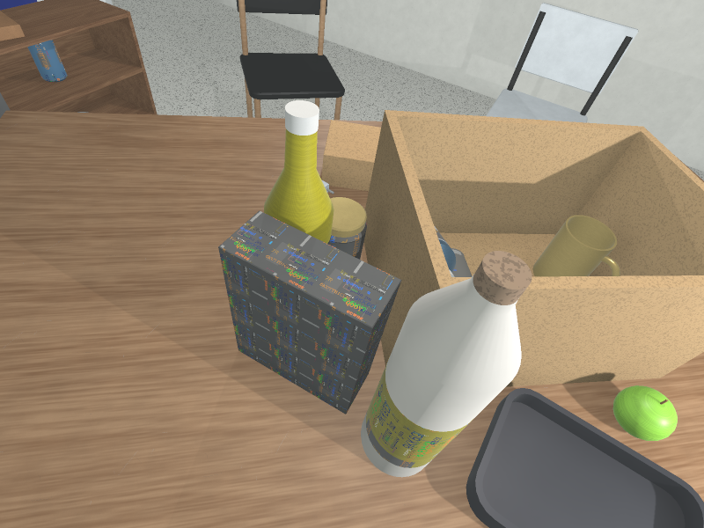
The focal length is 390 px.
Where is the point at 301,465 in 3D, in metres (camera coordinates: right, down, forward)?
(-0.056, 0.222, 0.436)

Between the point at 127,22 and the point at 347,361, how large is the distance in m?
1.369

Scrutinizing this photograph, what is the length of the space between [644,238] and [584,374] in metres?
0.225

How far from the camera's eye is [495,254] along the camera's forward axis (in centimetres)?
24.2

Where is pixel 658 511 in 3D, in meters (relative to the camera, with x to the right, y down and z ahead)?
(0.348, 0.281, 0.447)

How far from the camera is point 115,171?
0.710 metres

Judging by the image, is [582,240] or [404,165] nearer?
[404,165]

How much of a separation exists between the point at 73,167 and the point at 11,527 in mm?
563

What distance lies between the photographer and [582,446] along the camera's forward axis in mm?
485

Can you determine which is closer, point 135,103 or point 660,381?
point 660,381

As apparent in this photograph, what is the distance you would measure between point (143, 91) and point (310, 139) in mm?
1341

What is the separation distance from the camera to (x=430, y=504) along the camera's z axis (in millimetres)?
426

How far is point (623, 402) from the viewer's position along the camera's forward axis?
49.1 centimetres

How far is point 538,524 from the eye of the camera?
1.390 feet

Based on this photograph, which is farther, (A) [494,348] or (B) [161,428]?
(B) [161,428]

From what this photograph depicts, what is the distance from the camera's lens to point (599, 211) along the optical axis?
65.9 centimetres

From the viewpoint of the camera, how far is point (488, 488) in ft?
1.446
